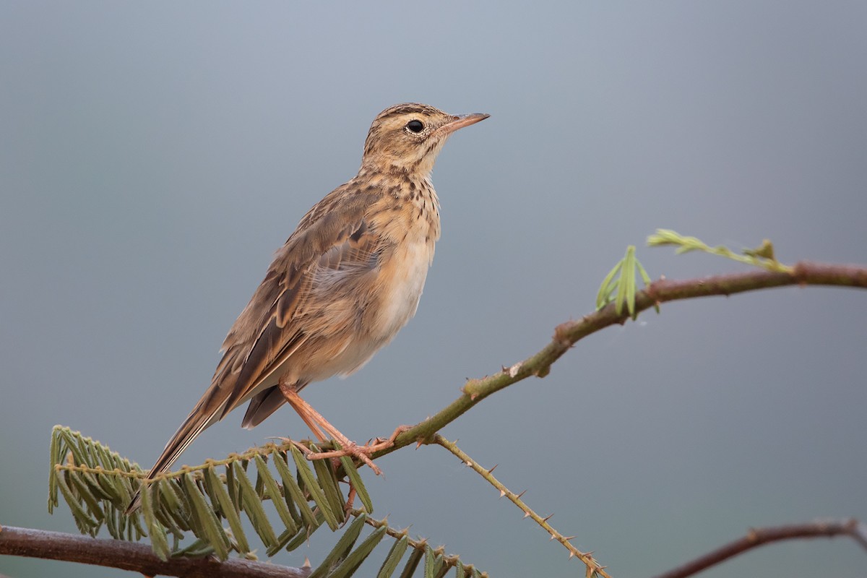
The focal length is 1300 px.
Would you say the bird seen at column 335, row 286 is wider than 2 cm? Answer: yes
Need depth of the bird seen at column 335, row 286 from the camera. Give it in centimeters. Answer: 42 cm
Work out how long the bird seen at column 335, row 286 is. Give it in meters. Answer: 0.17 m
